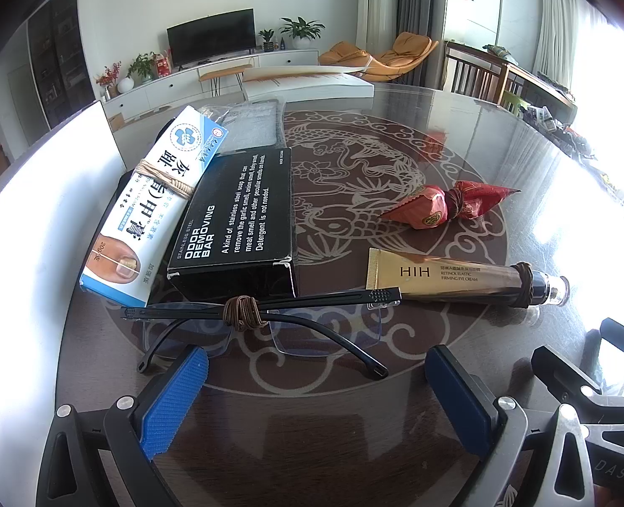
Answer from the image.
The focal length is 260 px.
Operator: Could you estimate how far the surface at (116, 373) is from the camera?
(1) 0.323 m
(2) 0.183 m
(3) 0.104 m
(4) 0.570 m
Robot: (3)
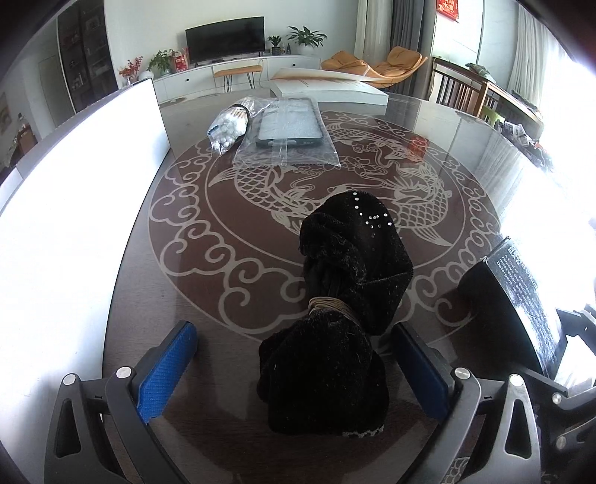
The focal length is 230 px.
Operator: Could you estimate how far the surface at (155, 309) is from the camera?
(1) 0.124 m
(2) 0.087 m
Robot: (1)
